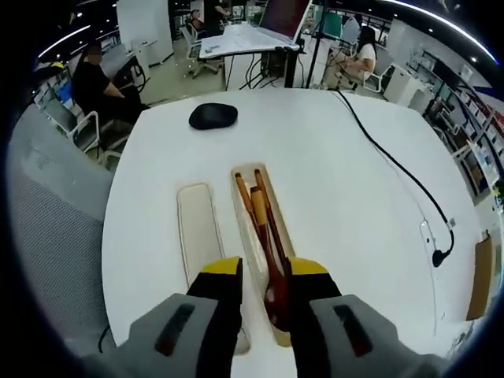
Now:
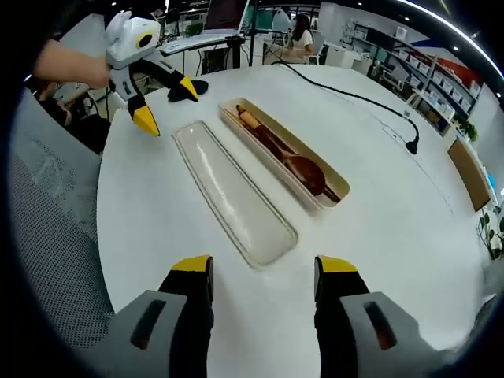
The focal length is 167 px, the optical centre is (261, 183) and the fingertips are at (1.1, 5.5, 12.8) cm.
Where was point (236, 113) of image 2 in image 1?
[249, 188]
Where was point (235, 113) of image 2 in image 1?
[248, 187]
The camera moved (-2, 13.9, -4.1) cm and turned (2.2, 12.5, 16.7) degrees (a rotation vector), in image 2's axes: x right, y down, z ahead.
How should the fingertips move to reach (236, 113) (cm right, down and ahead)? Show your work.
In image 1: (249, 188)
Lens distortion: small
Corrected for the turn = (249, 188) rotated by (-2.2, -12.5, -16.7) degrees = (215, 204)
Disparity in y = 204 - 113 = 91 px
Pixels from centre = 204 - 183 = 21 px
Depth = (focal length * move down - pixels from centre * move ahead) / disparity = (167 * 13.9 - 21 * (-4.1)) / 91 = (2321.3 - (-86.1)) / 91 = 2407.4 / 91 = 26.5 cm
Right of the camera ≈ -4.2 cm
Down from the camera ≈ -11.9 cm
From the fingertips = (right, down, depth) - fingertips = (-4.2, -11.9, 26.5) - (1.1, 5.5, 12.8) = (-5.3, -17.4, 13.7) cm
Between the fingers? no
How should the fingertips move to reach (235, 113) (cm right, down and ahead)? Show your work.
In image 1: (248, 187)
Lens distortion: small
Corrected for the turn = (248, 187) rotated by (-2.2, -12.5, -16.7) degrees = (213, 203)
Disparity in y = 203 - 113 = 90 px
Pixels from centre = 203 - 183 = 20 px
Depth = (focal length * move down - pixels from centre * move ahead) / disparity = (167 * 13.9 - 20 * (-4.1)) / 90 = (2321.3 - (-82)) / 90 = 2403.3 / 90 = 26.7 cm
Right of the camera ≈ -4.4 cm
Down from the camera ≈ -12.0 cm
From the fingertips = (right, down, depth) - fingertips = (-4.4, -12.0, 26.7) - (1.1, 5.5, 12.8) = (-5.5, -17.5, 13.9) cm
Between the fingers? no
